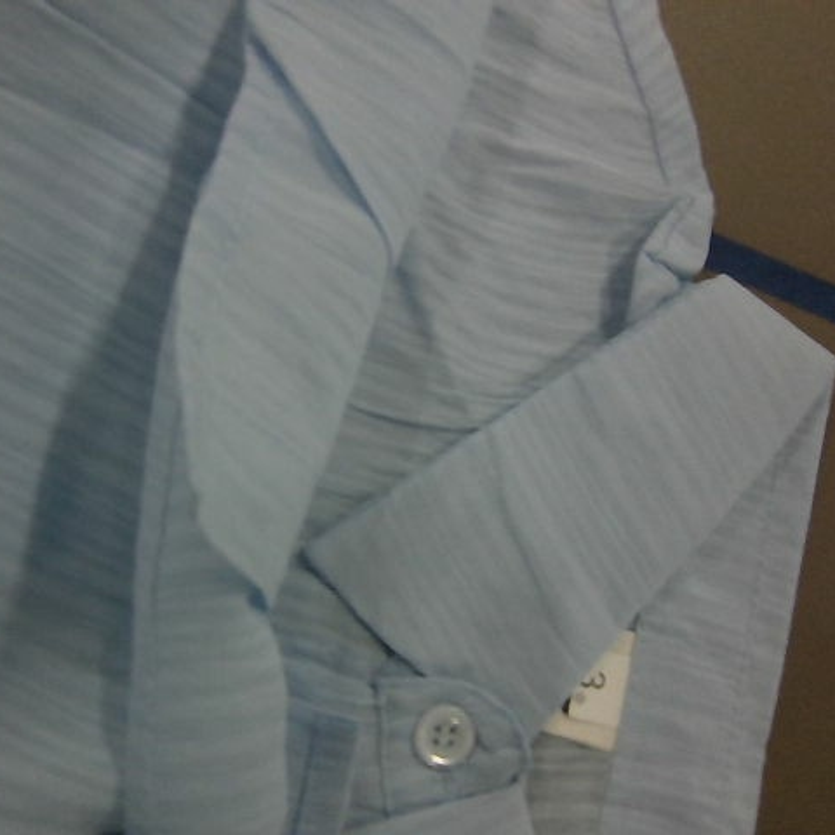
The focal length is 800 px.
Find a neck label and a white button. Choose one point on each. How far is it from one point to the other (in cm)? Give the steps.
Neck label: at (590, 686), depth: about 17.2 cm
White button: at (446, 734), depth: about 16.1 cm
Difference in the image plane: about 3.3 cm
Depth difference = 17.2 - 16.1 = 1.1 cm
Straight-line distance = sqrt(difference in the image plane^2 + depth difference^2) = sqrt(3.3^2 + 1.1^2) = 3.5 cm
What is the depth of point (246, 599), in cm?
14.4
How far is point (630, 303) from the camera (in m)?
0.184
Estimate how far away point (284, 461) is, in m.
0.149
